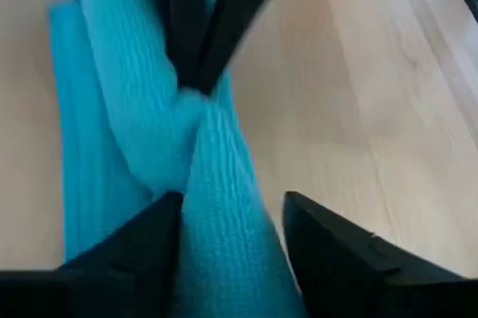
(1) How far is the teal towel at (208, 170) from the end effector fingertips?
a) 4 centimeters
b) 1 centimeter
c) 2 centimeters
d) 8 centimeters
Solution: c
